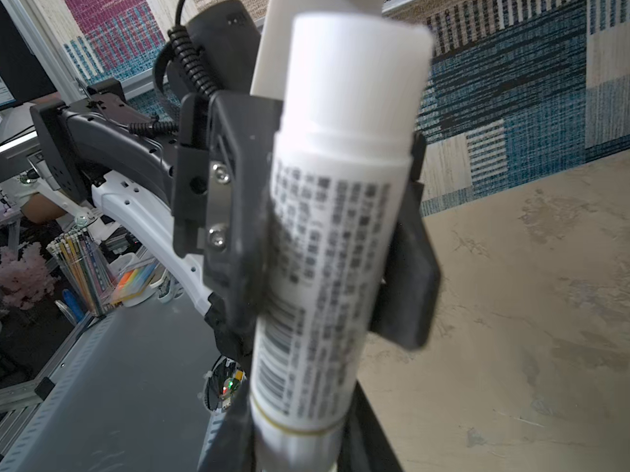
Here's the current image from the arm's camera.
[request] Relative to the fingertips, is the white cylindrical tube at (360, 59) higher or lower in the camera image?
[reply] higher
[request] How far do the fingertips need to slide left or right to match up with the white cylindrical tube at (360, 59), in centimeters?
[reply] 1.0 cm right
